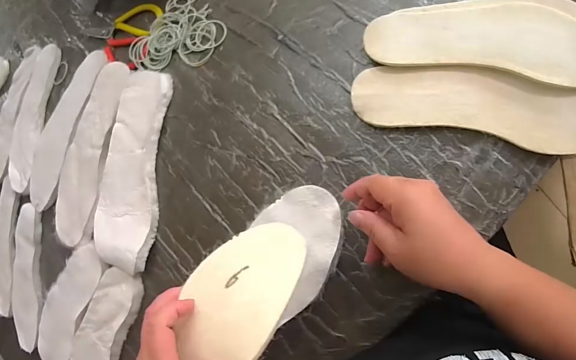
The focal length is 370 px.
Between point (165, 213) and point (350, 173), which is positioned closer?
point (350, 173)

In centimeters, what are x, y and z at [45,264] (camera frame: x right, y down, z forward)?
(-41.7, 12.5, 51.0)

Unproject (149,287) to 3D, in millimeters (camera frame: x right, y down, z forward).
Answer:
(-183, 135, 437)

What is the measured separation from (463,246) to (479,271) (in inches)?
0.88

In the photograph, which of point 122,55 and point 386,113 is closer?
point 386,113

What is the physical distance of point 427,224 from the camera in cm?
24.8

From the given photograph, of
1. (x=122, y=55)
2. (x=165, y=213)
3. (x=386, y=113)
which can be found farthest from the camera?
(x=122, y=55)

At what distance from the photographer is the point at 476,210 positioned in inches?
12.58

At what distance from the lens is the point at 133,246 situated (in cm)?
41.5

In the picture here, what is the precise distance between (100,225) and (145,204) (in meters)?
0.082

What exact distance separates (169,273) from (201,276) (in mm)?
155

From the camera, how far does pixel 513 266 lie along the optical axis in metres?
0.229

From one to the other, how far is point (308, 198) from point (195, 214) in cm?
14.4

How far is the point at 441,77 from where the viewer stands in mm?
333

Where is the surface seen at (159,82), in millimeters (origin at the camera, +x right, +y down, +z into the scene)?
(-165, -131, 443)

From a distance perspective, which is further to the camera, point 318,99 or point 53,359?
point 53,359

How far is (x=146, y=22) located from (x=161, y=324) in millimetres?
443

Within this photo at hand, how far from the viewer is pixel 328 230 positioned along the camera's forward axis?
350 mm

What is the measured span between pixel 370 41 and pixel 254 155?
0.177 metres

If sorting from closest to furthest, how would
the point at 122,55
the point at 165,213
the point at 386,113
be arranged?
the point at 386,113 → the point at 165,213 → the point at 122,55

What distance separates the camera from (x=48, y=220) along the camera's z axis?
512 millimetres

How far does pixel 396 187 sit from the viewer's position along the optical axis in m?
0.274

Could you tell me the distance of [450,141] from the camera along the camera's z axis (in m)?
0.336
